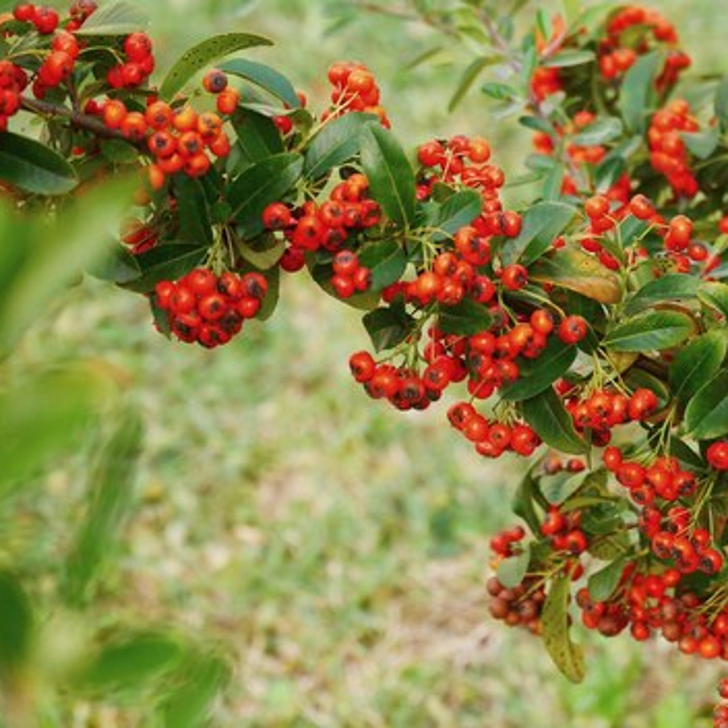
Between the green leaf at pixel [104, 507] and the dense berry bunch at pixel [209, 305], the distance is 26.5 centimeters.
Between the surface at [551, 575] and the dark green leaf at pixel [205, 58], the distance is 23.4 centimeters.
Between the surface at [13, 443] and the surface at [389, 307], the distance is 30.9 centimeters.
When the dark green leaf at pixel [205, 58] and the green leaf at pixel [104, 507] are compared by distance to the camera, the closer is the green leaf.
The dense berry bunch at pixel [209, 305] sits 63.2 centimeters from the camera.
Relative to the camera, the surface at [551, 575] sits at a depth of 76.6 centimeters.
